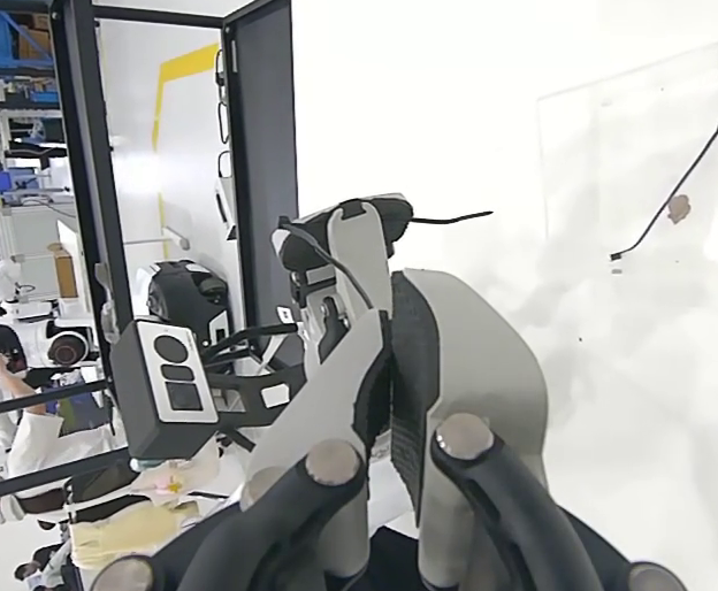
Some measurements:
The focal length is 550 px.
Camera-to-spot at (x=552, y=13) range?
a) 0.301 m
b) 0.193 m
a)
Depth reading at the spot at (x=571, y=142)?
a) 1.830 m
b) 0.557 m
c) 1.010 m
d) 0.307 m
d)
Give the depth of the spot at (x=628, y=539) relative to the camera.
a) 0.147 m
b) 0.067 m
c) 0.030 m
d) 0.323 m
d)
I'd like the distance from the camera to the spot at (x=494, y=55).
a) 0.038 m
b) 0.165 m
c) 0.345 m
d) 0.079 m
c)
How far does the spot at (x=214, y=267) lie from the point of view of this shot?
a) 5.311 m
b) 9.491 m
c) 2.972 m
c)
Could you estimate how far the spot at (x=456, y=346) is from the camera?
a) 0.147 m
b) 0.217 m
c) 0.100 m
c)
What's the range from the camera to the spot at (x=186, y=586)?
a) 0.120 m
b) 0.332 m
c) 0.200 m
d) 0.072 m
d)
